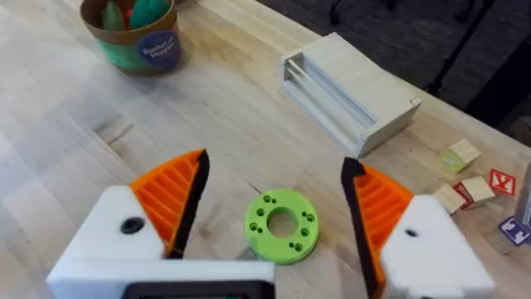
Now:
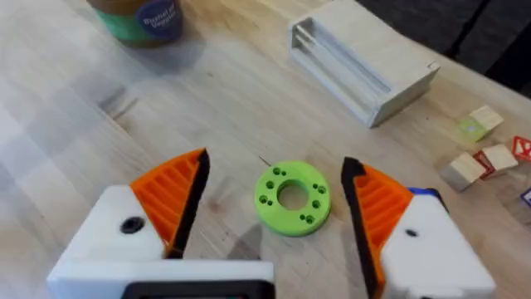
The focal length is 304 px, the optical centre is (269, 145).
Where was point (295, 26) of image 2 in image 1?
[287, 60]
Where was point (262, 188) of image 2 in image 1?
[252, 216]
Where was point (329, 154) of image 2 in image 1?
[318, 183]
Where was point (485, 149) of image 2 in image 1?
[464, 181]
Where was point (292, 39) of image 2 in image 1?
[284, 72]
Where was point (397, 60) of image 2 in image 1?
[382, 95]
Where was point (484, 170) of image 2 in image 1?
[463, 201]
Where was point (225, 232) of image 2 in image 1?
[214, 258]
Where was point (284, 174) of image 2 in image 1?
[274, 201]
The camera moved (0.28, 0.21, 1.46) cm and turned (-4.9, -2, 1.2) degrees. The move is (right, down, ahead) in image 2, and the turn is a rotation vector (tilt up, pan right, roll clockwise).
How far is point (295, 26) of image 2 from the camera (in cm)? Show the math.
Same point in image 1: (287, 60)
Lens distortion: small
With the camera's turn undone = (287, 60) rotated by (4.9, 2, -1.2) degrees = (296, 30)
Shift in y = 30 - 26 = 4 px, too small to triangulate
Depth ≈ 43.8 cm
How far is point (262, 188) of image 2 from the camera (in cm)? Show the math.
Same point in image 1: (252, 216)
Lens distortion: small
With the camera's turn undone = (252, 216) rotated by (4.9, 2, -1.2) degrees = (264, 189)
Shift in x = 264 - 262 = 2 px, too small to triangulate
Depth ≈ 35.4 cm
